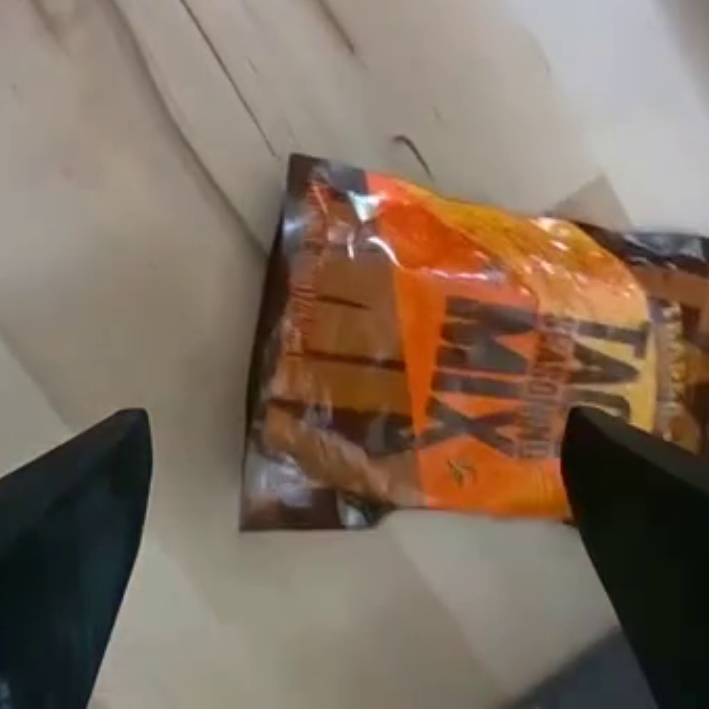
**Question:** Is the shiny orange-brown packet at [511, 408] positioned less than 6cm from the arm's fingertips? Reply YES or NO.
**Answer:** YES

